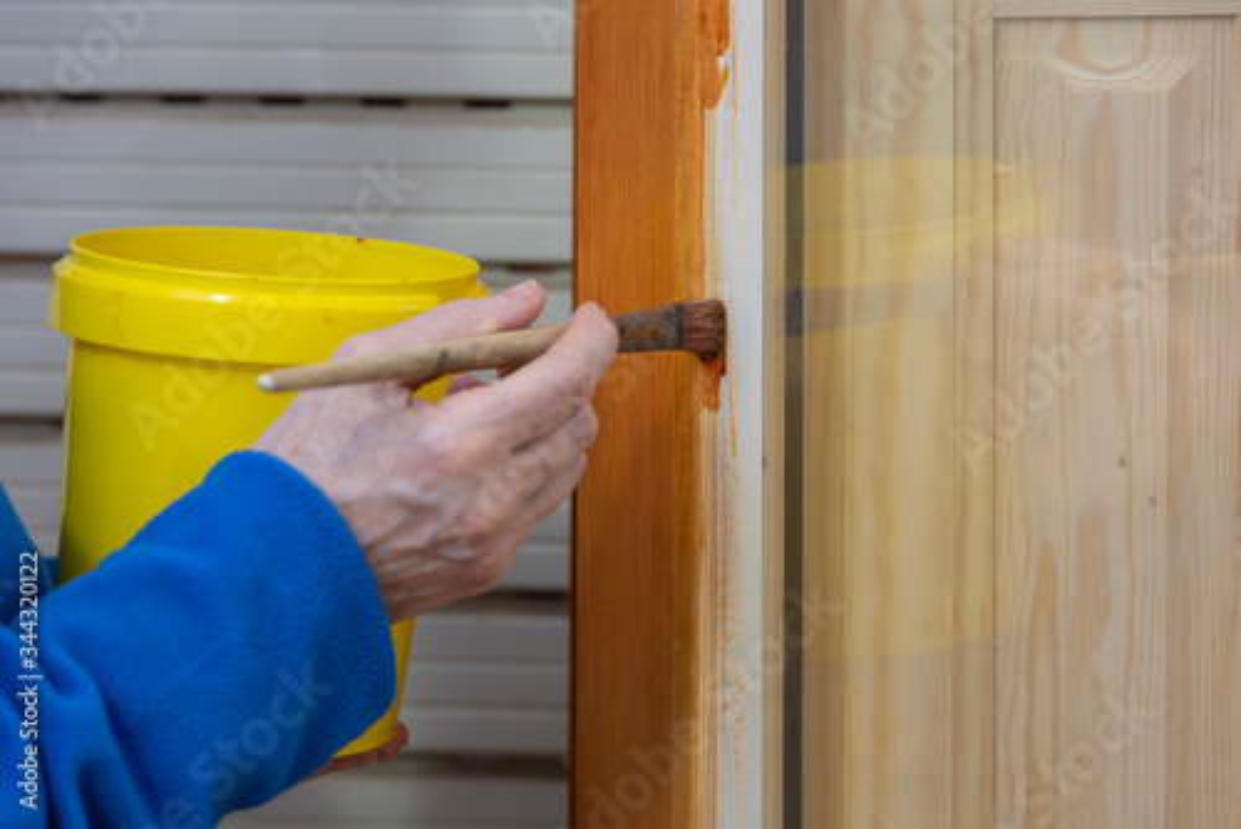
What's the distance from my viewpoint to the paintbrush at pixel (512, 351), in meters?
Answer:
0.683 m
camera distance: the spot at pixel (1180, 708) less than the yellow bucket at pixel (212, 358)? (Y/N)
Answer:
Y
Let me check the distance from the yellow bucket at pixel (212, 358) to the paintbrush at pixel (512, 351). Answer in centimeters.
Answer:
15.1 cm
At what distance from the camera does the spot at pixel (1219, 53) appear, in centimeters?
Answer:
61.2 cm
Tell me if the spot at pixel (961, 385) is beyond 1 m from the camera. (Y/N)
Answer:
N
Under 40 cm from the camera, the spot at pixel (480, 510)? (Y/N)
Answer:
N
